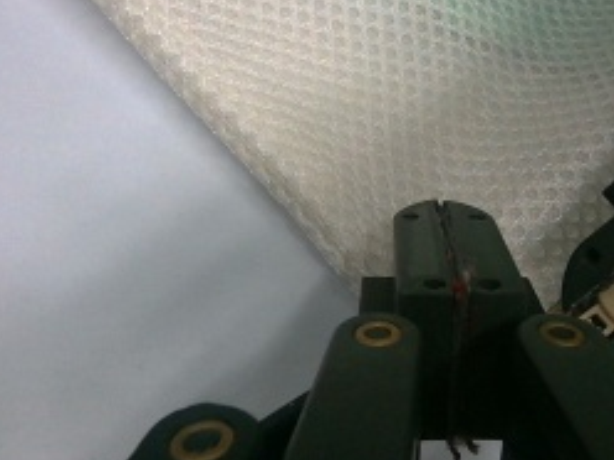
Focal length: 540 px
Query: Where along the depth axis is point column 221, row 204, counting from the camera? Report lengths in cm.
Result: About 12 cm.
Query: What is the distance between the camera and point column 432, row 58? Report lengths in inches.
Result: About 5 in.
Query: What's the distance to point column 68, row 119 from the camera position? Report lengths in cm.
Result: About 13 cm.
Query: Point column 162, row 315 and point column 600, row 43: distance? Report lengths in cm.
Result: About 13 cm.
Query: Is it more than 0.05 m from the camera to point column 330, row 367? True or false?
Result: True.
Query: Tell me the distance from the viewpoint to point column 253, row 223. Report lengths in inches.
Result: About 5 in.
